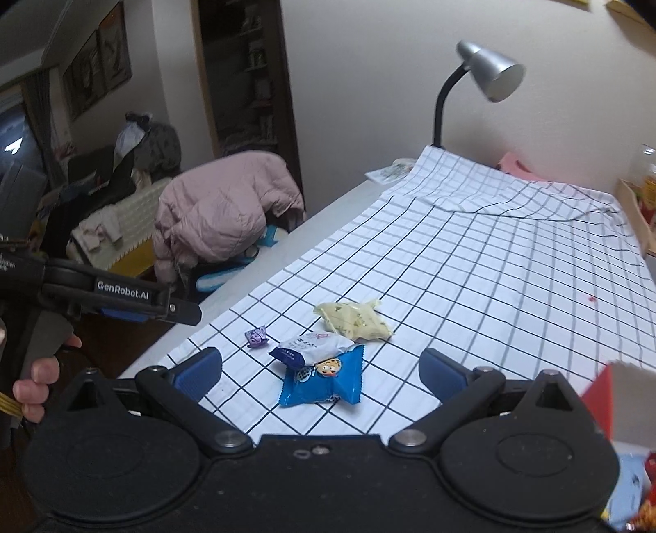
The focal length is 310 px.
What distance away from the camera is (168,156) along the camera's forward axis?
1.646 metres

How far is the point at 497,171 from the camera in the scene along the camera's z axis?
723 millimetres

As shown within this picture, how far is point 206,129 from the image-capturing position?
6.156 ft

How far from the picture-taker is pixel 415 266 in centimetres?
47.9

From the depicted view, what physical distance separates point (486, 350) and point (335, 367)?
0.628 ft

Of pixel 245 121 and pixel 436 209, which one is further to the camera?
pixel 245 121

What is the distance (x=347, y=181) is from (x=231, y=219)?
1.757 ft

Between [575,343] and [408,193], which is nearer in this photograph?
[575,343]

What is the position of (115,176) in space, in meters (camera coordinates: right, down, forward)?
(-1.369, -0.684, 1.594)

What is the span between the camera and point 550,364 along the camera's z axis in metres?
0.293

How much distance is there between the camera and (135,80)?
1.518 meters

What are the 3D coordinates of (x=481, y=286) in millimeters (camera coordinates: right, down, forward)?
(242, 11, 422)

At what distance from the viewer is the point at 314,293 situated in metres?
0.449

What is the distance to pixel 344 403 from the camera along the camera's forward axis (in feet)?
0.990

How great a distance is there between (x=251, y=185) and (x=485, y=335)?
0.922 m

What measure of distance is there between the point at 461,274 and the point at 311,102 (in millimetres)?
990

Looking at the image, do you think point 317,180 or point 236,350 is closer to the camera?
point 236,350
